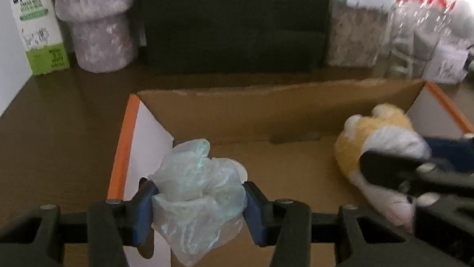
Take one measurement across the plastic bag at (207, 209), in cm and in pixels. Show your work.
True size ≈ 5.4 cm
Edges: (165, 155), (231, 239)
Apparent size = √((231 - 165)² + (239 - 155)²) = 107 px
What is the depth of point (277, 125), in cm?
31.1
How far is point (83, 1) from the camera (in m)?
0.370
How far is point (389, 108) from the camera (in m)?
0.266
